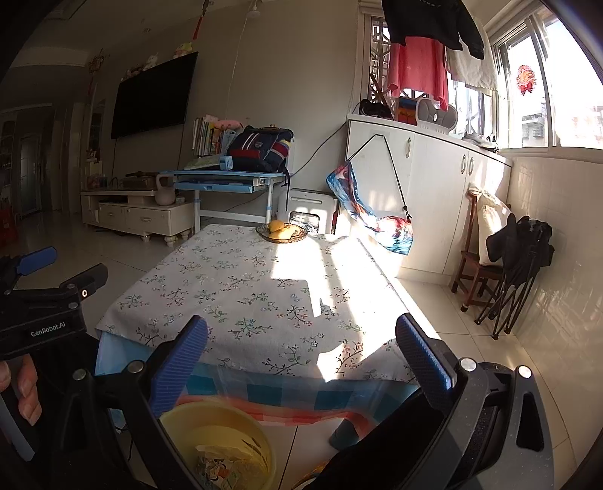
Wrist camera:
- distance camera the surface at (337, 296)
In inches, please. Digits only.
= 15.5
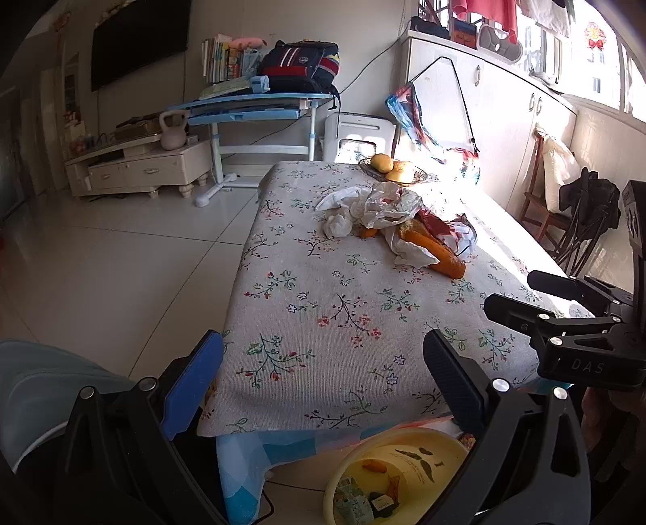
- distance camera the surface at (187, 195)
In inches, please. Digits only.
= 52.2
